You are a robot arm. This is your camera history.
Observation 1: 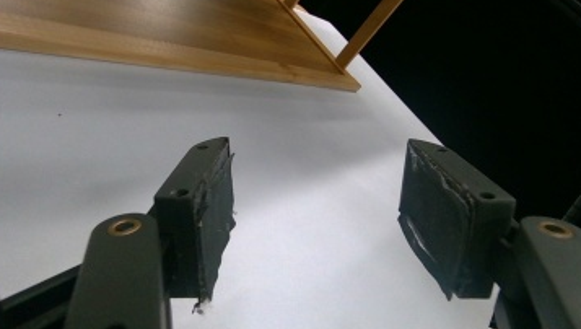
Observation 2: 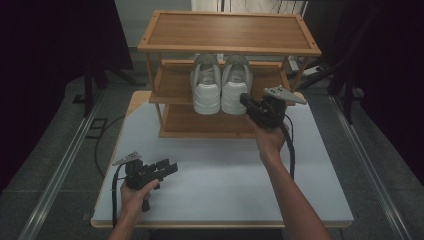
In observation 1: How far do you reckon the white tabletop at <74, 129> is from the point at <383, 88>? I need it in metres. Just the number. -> 0.517
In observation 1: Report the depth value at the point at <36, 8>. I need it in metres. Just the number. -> 0.220
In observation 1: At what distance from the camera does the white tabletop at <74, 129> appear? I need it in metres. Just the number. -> 0.184
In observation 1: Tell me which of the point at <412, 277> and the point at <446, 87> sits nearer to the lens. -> point at <412, 277>
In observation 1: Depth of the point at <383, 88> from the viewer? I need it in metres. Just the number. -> 0.609
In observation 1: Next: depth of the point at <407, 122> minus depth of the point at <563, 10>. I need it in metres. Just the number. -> -0.453
